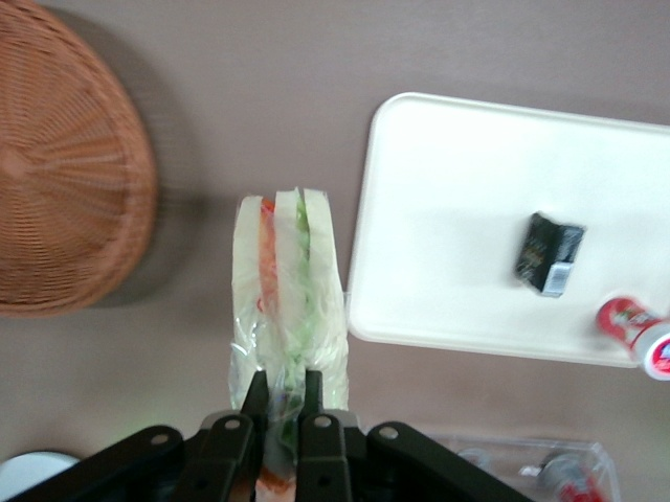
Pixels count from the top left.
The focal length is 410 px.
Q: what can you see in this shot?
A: A round wicker item, a wrapped sandwich, a white tray, a small black box, a red container with a white lid, a clear plastic container, part of a white round object and the black gripper.
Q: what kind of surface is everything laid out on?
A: It's a plain greyish-brown flat surface.
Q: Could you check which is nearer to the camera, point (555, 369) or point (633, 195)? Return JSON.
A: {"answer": "point (633, 195)"}
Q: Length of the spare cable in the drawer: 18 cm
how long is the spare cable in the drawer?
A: The spare cable is 18 cm long.
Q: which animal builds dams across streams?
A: Beavers build dams across streams.
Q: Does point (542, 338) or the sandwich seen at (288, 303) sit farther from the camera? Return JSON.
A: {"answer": "point (542, 338)"}
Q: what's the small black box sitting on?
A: The white tray
